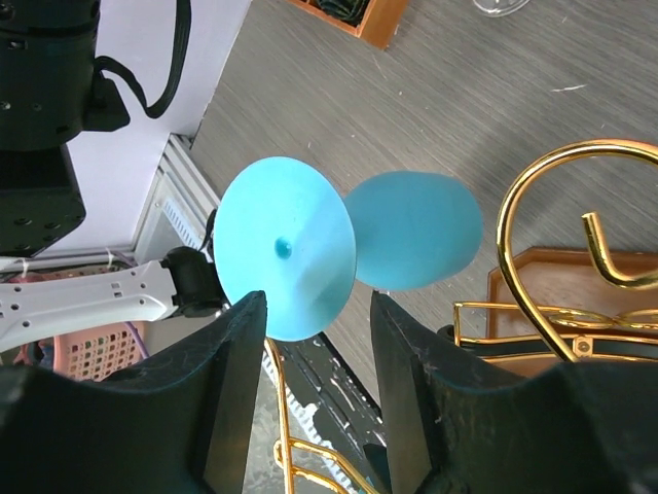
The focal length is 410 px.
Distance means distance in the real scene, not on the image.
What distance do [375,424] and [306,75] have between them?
1.457 feet

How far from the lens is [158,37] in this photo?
23.22 inches

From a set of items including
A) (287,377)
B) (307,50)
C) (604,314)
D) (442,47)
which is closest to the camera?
(604,314)

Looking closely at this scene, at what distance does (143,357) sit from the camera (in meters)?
0.86

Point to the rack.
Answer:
[591, 228]

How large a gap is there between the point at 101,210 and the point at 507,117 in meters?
0.71

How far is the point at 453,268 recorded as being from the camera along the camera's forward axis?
261 mm

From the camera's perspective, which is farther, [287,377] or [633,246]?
[287,377]

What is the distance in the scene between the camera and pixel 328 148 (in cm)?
50.1

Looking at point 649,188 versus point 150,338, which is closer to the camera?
point 649,188

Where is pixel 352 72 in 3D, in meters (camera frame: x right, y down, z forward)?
(0.033, -0.209, 0.470)

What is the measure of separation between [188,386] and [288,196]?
0.350ft

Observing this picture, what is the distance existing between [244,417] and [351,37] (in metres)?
0.47

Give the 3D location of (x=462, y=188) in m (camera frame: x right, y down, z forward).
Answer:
(0.093, -0.042, 0.269)

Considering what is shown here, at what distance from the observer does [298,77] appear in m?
0.52

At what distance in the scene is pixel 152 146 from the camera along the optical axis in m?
0.73

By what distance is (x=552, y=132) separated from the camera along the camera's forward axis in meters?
0.34

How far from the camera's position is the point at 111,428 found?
0.05 meters
